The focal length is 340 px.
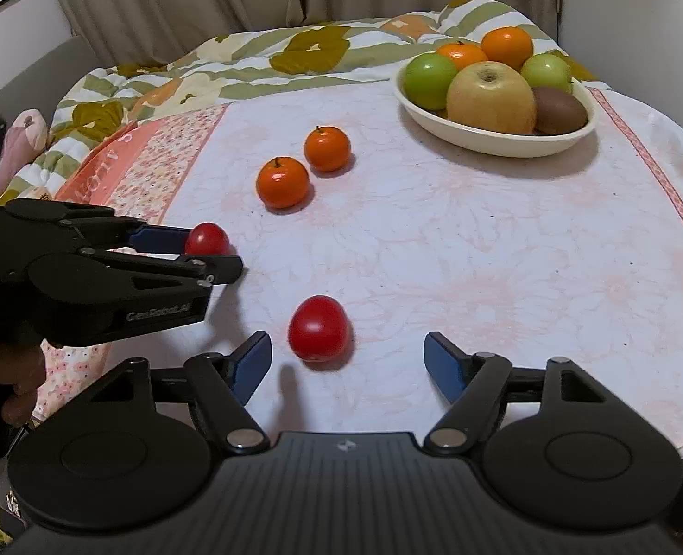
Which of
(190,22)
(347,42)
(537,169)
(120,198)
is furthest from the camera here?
(190,22)

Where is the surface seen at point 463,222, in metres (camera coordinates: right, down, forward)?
(0.080, -0.035, 0.217)

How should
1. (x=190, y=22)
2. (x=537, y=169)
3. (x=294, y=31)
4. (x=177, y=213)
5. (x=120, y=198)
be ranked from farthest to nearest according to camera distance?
(x=190, y=22) > (x=294, y=31) > (x=120, y=198) > (x=177, y=213) > (x=537, y=169)

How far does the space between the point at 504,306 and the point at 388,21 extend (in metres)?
1.269

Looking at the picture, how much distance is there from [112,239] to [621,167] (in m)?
0.402

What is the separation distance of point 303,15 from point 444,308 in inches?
52.24

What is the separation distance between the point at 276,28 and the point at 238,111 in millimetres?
1016

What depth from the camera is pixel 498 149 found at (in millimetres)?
223

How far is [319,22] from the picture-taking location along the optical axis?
3.514 ft

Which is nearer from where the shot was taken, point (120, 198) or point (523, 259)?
point (523, 259)

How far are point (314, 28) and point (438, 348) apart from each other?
1.123 meters

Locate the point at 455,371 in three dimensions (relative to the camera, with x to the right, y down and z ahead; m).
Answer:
(0.038, 0.032, 0.108)

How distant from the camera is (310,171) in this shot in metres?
0.272

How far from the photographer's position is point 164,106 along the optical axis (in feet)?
2.839

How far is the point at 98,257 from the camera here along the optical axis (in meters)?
0.128

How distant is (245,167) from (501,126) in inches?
8.60

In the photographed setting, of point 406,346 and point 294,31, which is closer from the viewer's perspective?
point 406,346

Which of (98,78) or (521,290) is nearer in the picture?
(521,290)

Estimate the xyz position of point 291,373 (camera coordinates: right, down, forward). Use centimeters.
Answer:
(-2.7, 5.2, 17.9)

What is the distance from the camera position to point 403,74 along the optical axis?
290 millimetres

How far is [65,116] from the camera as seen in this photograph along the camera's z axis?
2.851 feet

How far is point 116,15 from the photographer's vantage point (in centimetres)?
97.7

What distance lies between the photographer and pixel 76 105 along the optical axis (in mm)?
893
